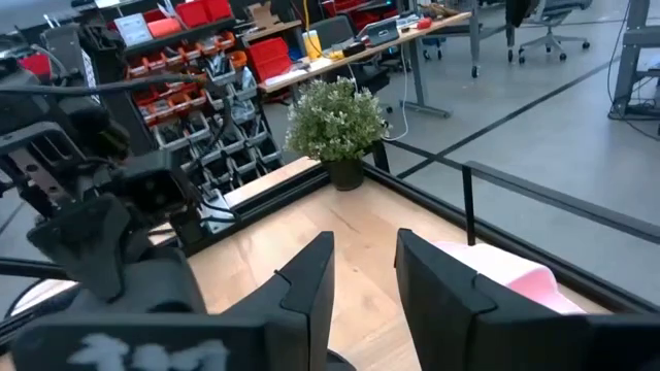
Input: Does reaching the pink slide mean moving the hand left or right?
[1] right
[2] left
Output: [1]
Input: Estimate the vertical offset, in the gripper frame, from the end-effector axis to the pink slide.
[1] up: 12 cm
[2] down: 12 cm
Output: [2]
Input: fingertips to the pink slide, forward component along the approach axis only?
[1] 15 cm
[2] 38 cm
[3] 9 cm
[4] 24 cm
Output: [1]
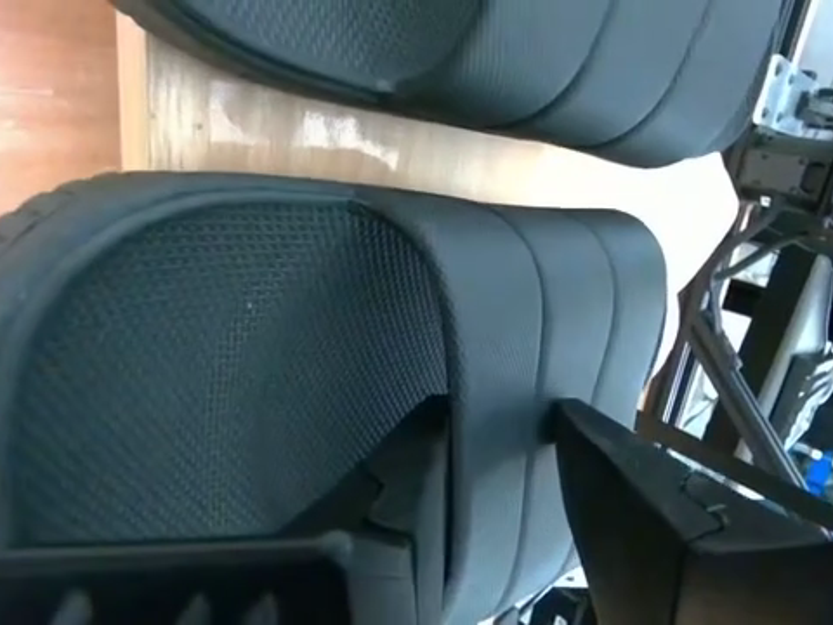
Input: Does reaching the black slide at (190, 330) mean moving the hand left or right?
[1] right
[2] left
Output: [2]
